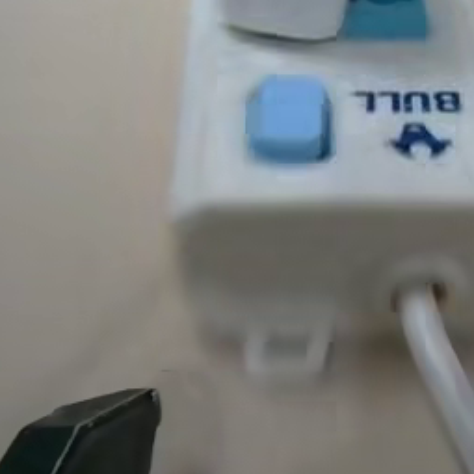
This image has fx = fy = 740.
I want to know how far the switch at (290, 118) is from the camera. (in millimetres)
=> 113
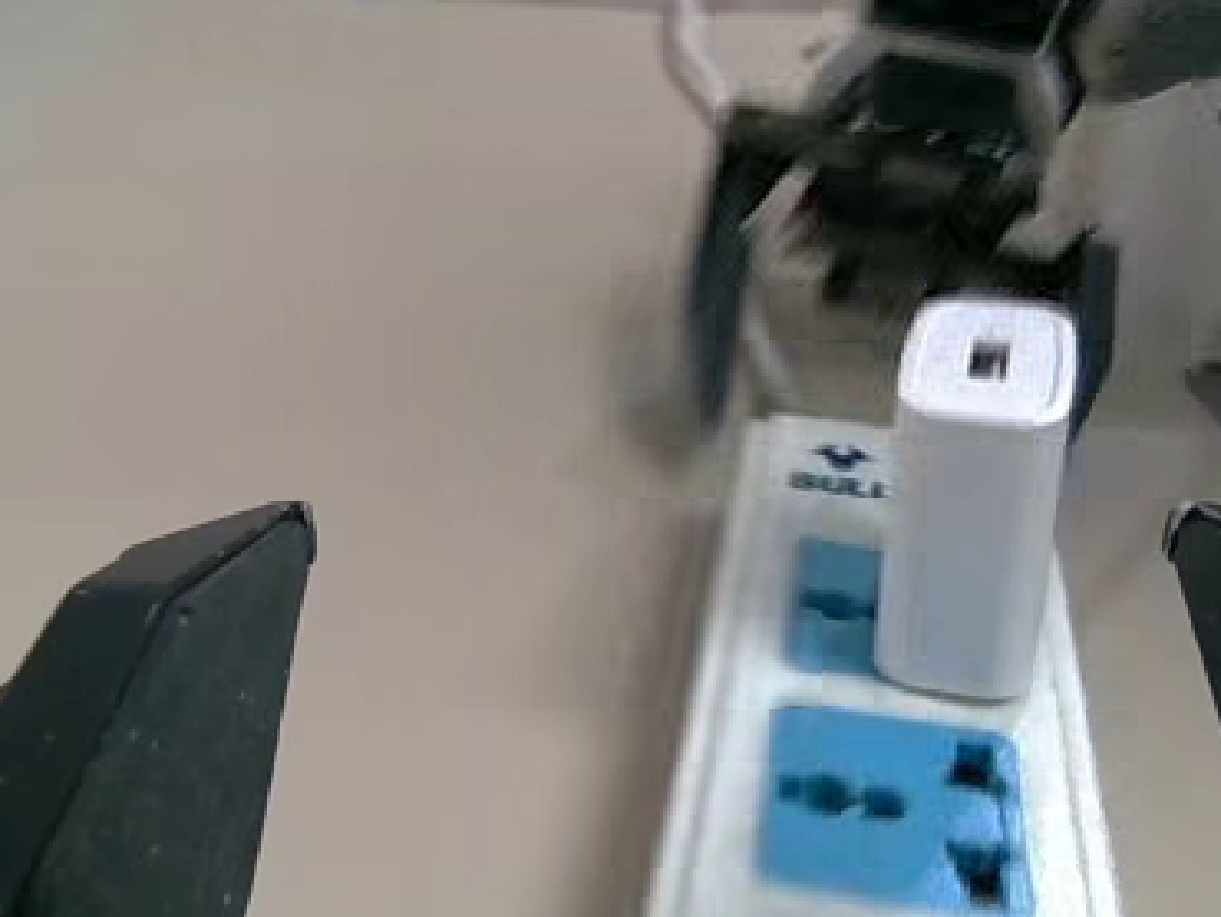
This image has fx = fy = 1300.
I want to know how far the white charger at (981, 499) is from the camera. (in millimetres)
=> 188
